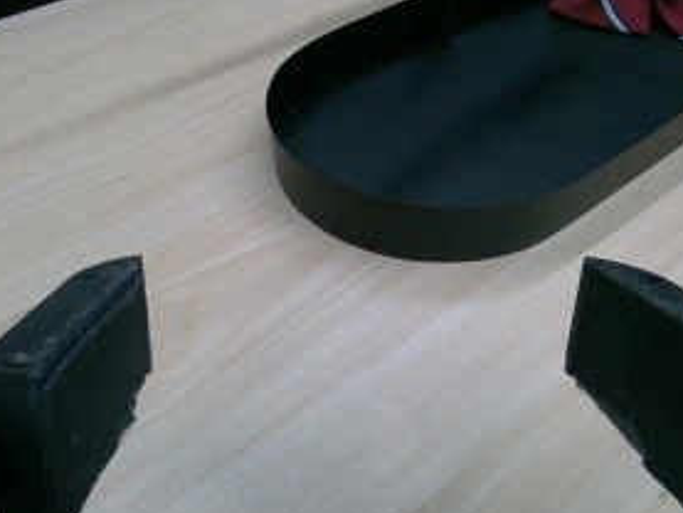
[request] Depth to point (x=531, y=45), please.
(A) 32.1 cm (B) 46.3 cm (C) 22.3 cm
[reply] (A)
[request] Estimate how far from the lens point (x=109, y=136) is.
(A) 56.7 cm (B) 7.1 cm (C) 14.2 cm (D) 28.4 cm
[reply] (D)
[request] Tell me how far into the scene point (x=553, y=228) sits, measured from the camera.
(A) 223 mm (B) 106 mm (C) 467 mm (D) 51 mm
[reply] (A)
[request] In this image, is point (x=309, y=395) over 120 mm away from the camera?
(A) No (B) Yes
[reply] (B)
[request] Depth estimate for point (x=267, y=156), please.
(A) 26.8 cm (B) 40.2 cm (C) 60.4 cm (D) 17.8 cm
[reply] (A)
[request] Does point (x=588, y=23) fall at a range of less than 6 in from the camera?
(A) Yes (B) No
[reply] (B)
